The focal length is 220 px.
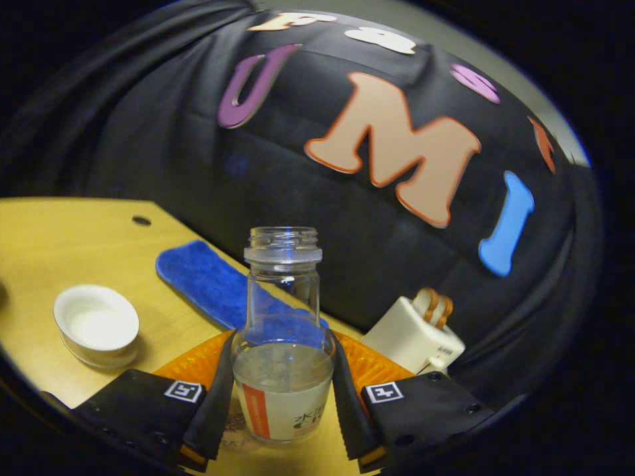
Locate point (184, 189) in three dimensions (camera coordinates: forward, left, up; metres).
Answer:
(0.492, 0.365, 0.159)

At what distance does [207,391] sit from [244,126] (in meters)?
0.574

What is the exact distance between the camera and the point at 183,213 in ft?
1.681

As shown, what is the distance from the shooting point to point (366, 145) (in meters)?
0.422

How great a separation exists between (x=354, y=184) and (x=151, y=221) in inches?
20.75

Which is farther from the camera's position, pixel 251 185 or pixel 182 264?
pixel 251 185

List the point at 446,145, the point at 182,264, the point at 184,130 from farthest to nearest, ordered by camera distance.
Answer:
the point at 184,130, the point at 446,145, the point at 182,264

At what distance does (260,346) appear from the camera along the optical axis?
91mm

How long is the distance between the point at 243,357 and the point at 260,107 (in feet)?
1.913

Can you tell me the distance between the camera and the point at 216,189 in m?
0.486

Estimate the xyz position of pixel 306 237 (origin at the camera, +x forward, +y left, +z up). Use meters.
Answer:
(0.103, 0.005, 0.001)

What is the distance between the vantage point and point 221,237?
51.2 cm

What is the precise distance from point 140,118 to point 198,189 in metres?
0.326

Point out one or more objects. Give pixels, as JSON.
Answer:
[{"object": "teacup", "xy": [96, 324]}, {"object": "capless water bottle", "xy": [281, 344]}]

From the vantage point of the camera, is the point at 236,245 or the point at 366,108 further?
the point at 236,245

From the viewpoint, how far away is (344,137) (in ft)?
1.397

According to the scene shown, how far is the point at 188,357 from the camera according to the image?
3.21 inches

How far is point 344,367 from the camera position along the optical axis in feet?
0.293
